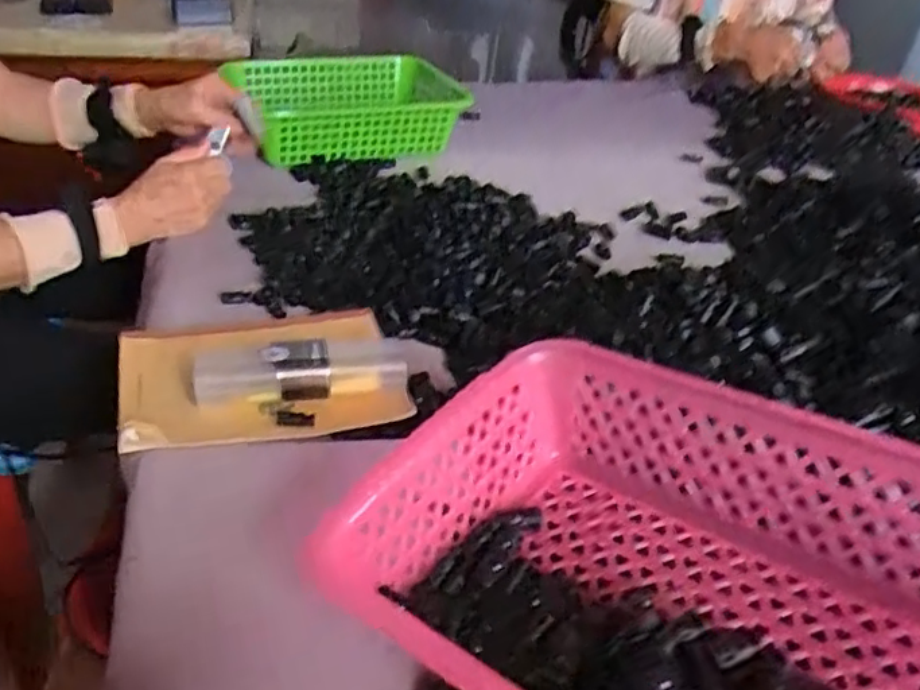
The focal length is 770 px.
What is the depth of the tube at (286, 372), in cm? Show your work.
Opposite edges: (191, 380), (408, 363)
True span ~ 16.1 cm
Span in pixels = sqrt((408 - 191)**2 + (380 - 363)**2) = 218 px
Distance = focal length * true span / span in pixels = 770 * 16.1 / 218 = 56.9 cm
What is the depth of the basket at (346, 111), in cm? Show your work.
Opposite edges: (252, 111), (474, 101)
True span ~ 29.1 cm
Span in pixels = sqrt((474 - 252)**2 + (111 - 101)**2) = 222 px
Distance = focal length * true span / span in pixels = 770 * 29.1 / 222 = 100.9 cm
